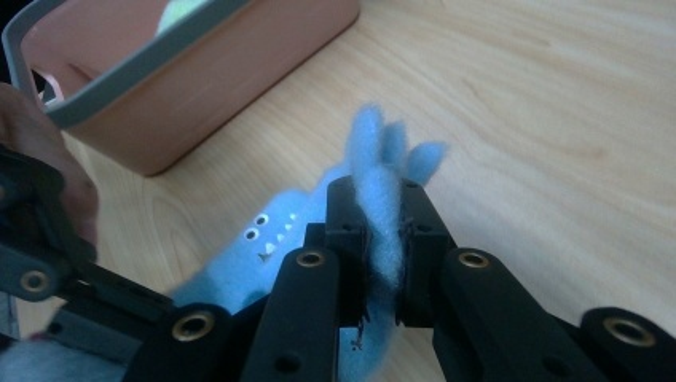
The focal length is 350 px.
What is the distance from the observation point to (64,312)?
7.5cm

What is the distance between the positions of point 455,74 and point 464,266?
0.702ft

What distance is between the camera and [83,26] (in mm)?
333

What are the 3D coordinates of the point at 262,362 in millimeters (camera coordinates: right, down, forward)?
(-10, 23, 46)

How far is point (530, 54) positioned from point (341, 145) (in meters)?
0.14

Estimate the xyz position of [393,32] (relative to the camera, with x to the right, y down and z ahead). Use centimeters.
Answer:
(4.6, -13.2, 28.9)

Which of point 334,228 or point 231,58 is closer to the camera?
point 334,228

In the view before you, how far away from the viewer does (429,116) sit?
0.774 ft

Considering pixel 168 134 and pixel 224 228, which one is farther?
pixel 168 134

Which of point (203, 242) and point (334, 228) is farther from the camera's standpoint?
point (203, 242)

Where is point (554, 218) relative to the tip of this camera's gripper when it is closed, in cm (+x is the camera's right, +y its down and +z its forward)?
(10.5, 0.8, 6.9)

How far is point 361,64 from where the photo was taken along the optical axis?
28.1 cm

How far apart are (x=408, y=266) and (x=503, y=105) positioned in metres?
0.19

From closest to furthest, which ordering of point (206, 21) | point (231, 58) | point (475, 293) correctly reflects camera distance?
1. point (475, 293)
2. point (206, 21)
3. point (231, 58)

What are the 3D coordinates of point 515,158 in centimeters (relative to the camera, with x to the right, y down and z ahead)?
(10.5, -1.9, 20.4)

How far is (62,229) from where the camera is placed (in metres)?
0.08

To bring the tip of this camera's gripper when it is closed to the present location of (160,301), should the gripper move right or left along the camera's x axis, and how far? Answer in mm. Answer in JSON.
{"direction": "left", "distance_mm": 53}

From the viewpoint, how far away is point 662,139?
0.19 m

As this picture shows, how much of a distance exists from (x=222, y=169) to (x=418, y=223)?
0.718 feet

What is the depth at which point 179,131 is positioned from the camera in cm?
26.5

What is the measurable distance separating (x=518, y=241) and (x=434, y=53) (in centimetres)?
15.7

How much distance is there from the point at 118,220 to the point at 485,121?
0.918 ft

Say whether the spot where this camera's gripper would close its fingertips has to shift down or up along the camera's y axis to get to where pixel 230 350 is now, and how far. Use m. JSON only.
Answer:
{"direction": "down", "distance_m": 0.019}

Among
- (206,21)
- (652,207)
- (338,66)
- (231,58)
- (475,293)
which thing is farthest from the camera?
(338,66)

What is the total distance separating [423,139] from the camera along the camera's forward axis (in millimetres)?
229

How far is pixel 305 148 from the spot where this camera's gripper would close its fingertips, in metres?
0.15

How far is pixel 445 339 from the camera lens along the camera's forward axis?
0.07 meters
